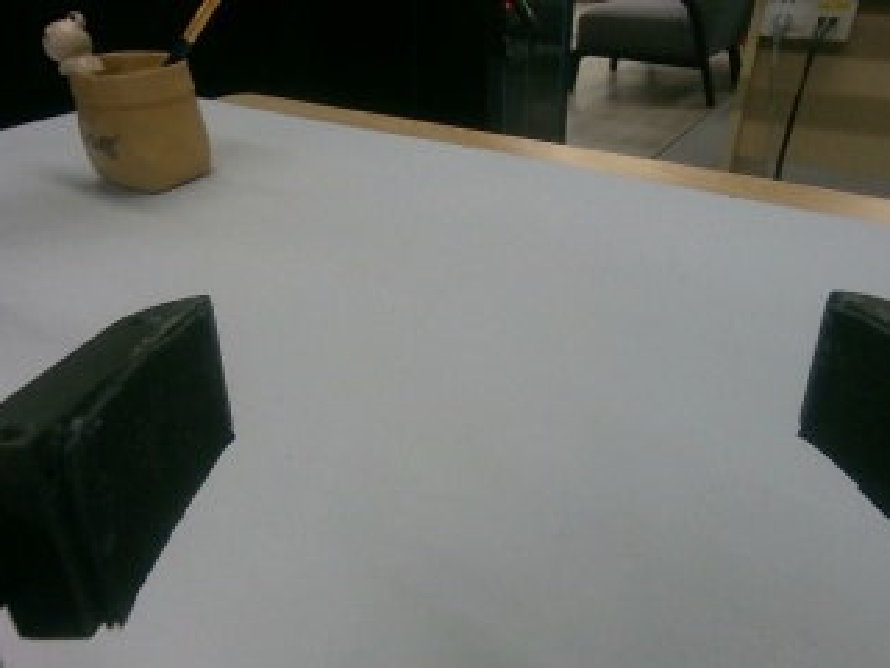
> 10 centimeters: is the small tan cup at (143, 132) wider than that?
no
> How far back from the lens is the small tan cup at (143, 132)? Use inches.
15.3 inches
